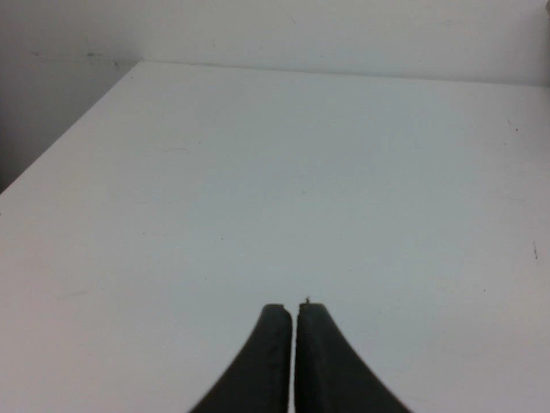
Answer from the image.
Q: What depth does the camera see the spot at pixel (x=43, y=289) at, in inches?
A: 13.0
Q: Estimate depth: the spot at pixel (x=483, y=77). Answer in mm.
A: 551
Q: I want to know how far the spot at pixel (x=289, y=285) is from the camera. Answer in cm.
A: 32.8
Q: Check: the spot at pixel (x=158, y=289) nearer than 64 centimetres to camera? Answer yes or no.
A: yes
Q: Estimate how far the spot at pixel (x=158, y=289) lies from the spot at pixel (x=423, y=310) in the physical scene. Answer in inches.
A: 6.4
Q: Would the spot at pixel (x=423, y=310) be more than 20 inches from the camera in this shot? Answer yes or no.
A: no
